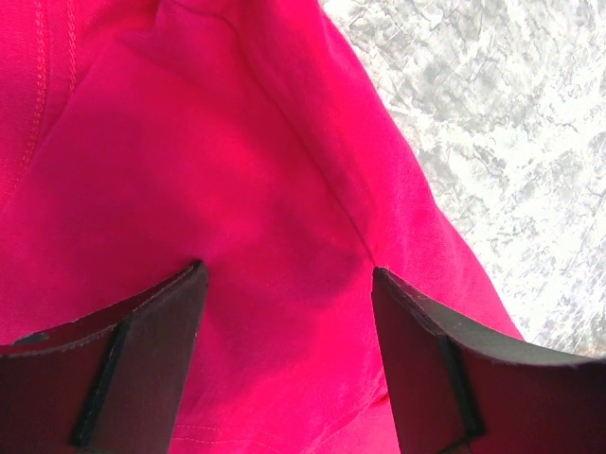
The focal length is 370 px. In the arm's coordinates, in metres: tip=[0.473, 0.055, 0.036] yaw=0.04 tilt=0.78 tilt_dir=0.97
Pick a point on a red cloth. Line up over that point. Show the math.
Red cloth: pixel (175, 131)
Where the gripper would land: (277, 266)
Offset right in the image ≈ -0.037 m
Offset up in the image ≈ 0.056 m
Image right, in the arm's axes = (cos(yaw), sin(yaw)) = (cos(0.04), sin(0.04)) = (0.999, 0.040)
Image up, in the arm's axes = (-sin(yaw), cos(yaw)) = (-0.040, 0.999)
Move = offset right × image right + offset up × image up = -0.037 × (0.999, 0.040) + 0.056 × (-0.040, 0.999) = (-0.039, 0.054) m
Target = tip + move = (0.473, 0.055) + (-0.039, 0.054) = (0.434, 0.109) m
Distance to move = √((-0.039)² + 0.054²) = 0.067 m
Lined up to begin with (within 0.02 m)? 0.067 ≥ 0.02, so no
